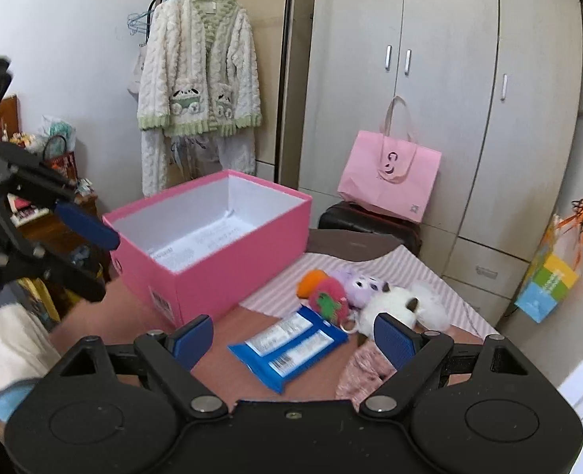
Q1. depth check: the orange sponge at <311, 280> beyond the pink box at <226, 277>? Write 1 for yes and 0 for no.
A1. 1

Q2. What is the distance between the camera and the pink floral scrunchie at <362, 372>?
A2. Approximately 0.298m

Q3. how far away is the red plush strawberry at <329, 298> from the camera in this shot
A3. Approximately 0.383m

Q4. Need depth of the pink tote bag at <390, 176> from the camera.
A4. Approximately 0.950m

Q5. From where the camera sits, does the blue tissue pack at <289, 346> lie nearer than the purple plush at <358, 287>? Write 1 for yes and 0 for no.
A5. 1

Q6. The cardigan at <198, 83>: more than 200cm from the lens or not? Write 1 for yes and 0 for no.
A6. 0

